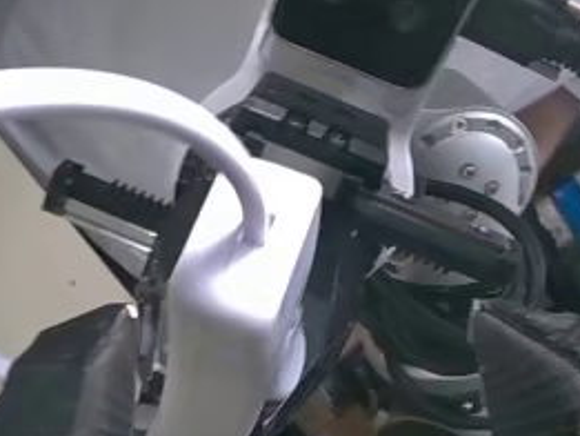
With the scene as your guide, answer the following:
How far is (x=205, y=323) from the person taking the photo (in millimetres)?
107

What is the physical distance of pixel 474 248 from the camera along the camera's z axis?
207 millimetres

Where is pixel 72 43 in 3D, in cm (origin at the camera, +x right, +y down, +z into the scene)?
(-16.3, -13.0, 65.2)

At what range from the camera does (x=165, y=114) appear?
0.092m

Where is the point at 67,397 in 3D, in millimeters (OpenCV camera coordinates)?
(-19, 15, 73)

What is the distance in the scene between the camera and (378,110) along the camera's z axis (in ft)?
0.709

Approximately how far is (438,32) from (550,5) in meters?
0.040

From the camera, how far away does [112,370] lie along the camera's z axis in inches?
3.20

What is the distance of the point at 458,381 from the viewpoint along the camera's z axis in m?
0.297

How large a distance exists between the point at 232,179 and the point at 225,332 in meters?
0.019

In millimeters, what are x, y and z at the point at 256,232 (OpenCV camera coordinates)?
(-4, 2, 109)

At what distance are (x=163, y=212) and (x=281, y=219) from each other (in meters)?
0.101

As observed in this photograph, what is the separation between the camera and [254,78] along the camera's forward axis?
0.217 metres

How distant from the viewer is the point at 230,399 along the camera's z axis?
0.395 ft

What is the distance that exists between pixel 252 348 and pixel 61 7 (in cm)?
60.0

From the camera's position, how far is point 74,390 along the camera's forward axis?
0.074 metres
